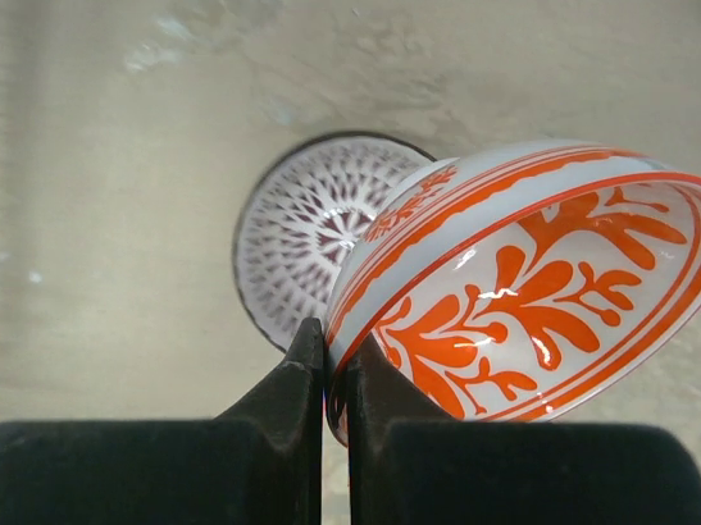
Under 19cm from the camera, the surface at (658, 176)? Yes.
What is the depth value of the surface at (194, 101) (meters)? 0.293m.
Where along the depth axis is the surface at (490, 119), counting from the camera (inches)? 12.3in.
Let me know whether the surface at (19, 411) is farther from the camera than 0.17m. Yes.
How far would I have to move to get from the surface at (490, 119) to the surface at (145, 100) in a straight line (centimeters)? 20.6cm.
